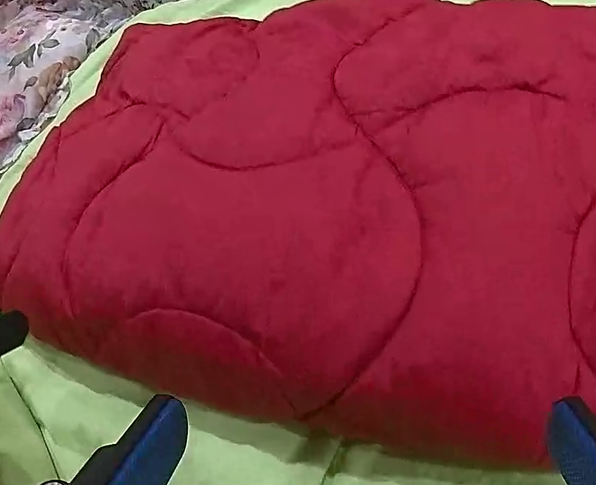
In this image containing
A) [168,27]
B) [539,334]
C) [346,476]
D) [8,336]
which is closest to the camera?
[539,334]

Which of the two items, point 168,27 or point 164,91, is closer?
point 164,91

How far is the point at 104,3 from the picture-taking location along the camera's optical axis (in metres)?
0.643

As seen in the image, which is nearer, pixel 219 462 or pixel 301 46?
pixel 219 462

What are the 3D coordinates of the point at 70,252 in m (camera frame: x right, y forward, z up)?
(-0.136, 0.240, -0.004)

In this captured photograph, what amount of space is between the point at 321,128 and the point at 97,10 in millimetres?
673

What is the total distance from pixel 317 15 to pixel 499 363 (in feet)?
0.875

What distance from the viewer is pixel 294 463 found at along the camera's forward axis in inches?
8.64

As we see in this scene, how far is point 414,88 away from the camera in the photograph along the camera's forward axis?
21.8cm

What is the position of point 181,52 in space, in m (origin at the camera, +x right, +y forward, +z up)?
(-0.100, 0.336, 0.155)

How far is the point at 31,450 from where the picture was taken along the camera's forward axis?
10.33 inches

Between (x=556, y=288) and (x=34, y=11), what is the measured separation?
2.852ft

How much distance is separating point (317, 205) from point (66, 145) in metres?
0.240

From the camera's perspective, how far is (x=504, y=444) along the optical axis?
14.0cm

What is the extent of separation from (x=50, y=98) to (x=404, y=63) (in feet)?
1.925

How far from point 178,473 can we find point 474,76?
0.277 meters

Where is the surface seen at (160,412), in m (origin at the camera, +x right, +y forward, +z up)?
(-0.035, 0.100, -0.041)

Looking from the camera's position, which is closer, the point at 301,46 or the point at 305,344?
the point at 305,344

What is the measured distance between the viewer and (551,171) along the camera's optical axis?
175 mm

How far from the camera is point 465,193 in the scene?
17.8 centimetres

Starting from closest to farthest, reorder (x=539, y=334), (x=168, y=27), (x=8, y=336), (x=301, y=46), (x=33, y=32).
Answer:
(x=539, y=334)
(x=8, y=336)
(x=301, y=46)
(x=168, y=27)
(x=33, y=32)

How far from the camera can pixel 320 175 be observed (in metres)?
0.201

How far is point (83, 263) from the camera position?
9.02 inches
